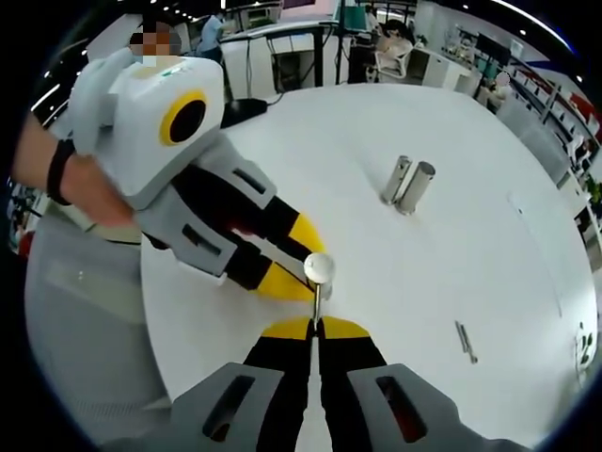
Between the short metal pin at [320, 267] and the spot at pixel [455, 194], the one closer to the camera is the short metal pin at [320, 267].
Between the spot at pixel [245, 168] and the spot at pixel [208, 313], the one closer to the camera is the spot at pixel [245, 168].
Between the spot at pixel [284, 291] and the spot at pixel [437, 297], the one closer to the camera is the spot at pixel [284, 291].
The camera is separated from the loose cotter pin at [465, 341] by 133 mm.
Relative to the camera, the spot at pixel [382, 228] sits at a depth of 201 mm.
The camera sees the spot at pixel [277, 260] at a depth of 185 mm.
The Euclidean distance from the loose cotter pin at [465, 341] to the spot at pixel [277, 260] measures 214 mm.
